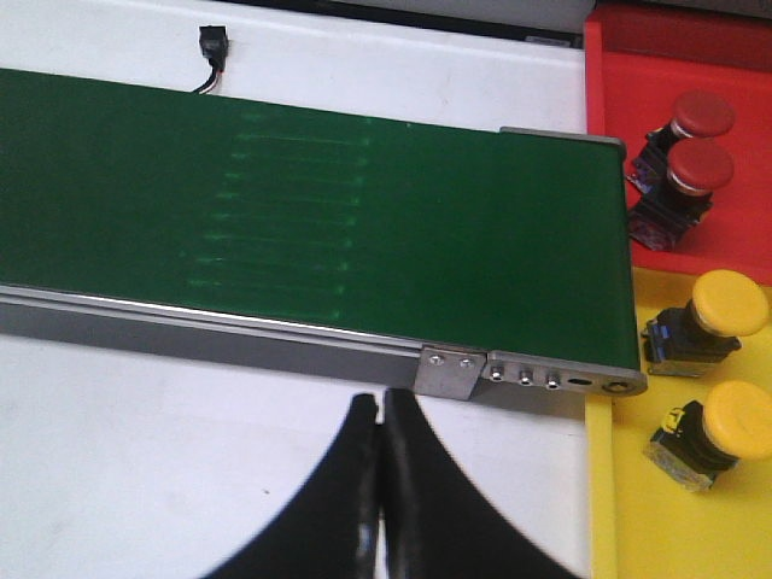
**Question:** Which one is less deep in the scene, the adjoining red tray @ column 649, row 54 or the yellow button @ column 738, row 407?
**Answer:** yellow button

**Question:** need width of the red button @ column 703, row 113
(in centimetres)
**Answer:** 3.7

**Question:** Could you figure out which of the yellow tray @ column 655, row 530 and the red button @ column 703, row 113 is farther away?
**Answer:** red button

